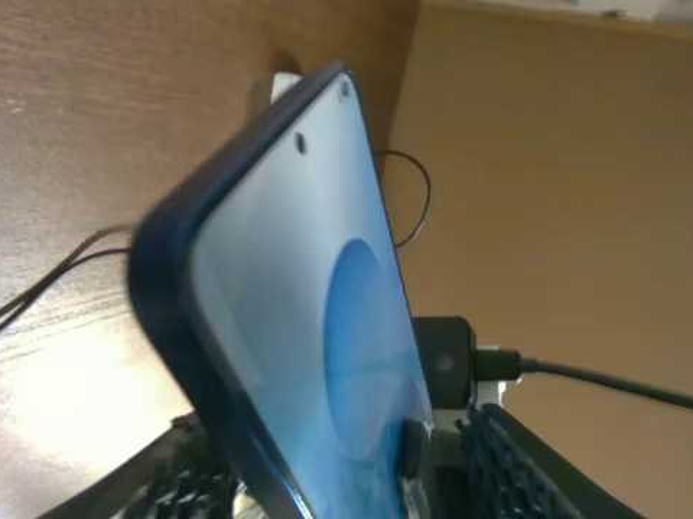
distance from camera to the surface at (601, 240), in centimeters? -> 73.2
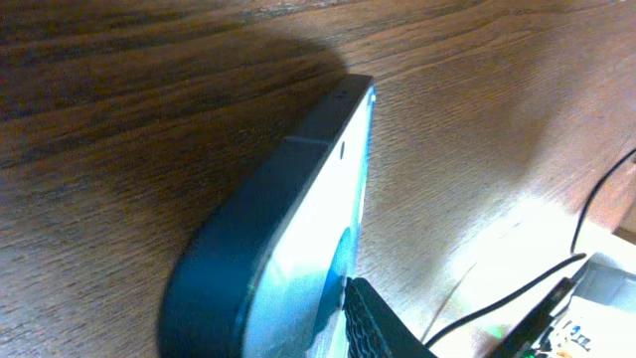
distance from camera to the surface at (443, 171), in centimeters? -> 14.1
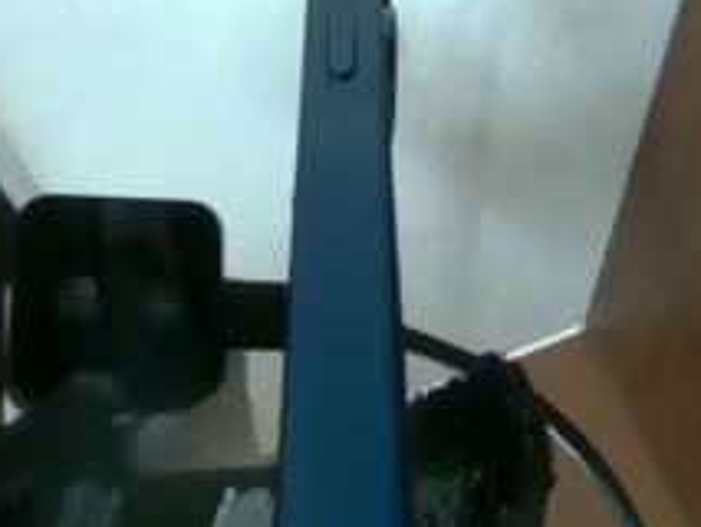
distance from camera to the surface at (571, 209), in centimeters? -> 79.8
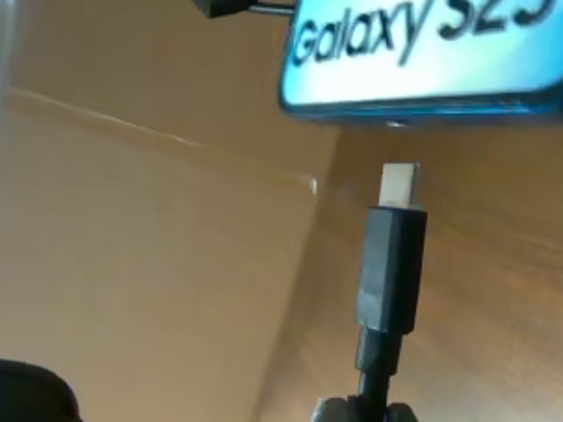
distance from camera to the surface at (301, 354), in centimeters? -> 79.5
